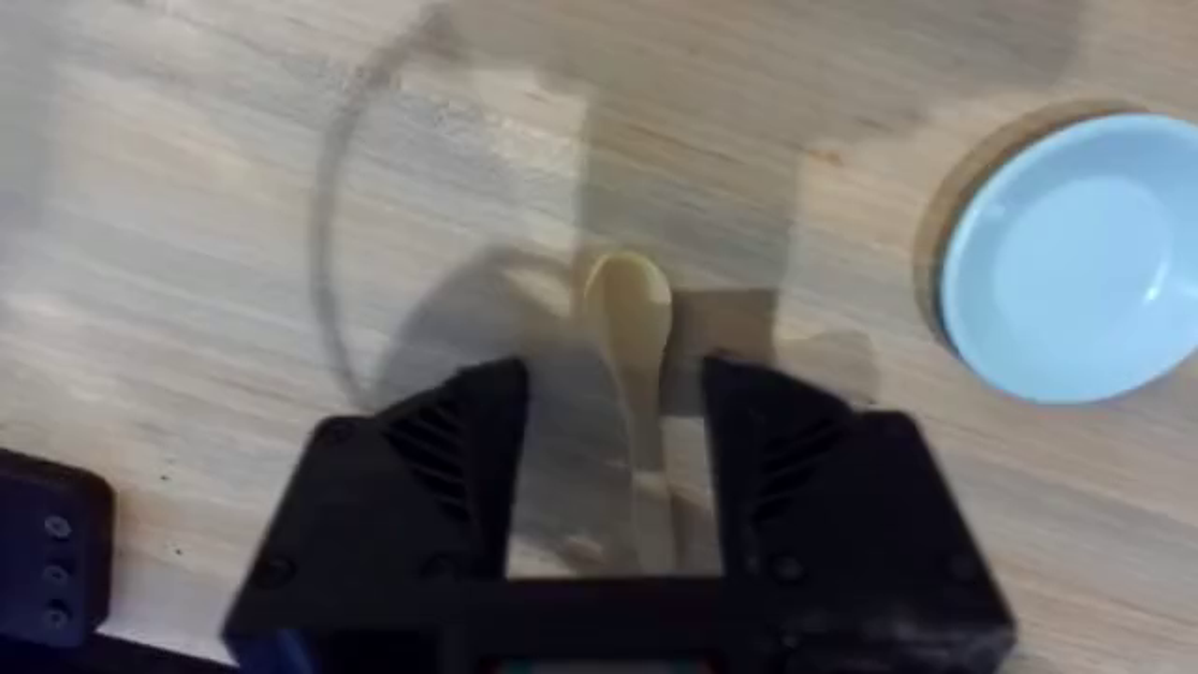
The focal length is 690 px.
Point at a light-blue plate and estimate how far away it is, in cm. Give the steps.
Pixel: (1075, 253)
Endpoints: (1054, 105), (1054, 403)
Size in the image = 403 - 105 = 298 px
Real size ≈ 8.3 cm
Depth = focal length × real size / size in the image = 690 × 8.3 / 298 = 19.2 cm
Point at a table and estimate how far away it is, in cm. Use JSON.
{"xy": [169, 263], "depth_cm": 19.7}
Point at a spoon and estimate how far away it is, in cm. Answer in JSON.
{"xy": [629, 337], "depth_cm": 19.9}
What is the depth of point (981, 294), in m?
0.189
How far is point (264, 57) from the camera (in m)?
0.176
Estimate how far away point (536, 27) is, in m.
0.173
